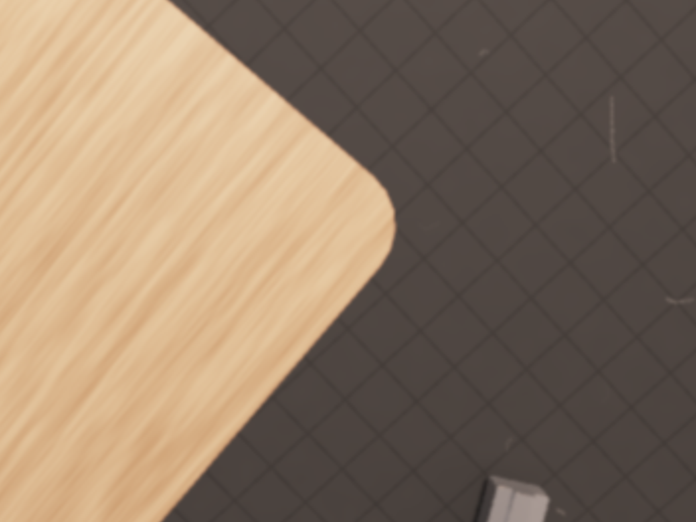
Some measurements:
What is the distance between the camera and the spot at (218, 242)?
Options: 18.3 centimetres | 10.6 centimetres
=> 18.3 centimetres
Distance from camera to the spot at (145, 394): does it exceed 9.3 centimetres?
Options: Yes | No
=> Yes
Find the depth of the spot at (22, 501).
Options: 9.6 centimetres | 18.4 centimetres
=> 18.4 centimetres
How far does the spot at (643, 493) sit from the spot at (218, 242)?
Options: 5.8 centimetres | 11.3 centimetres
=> 11.3 centimetres
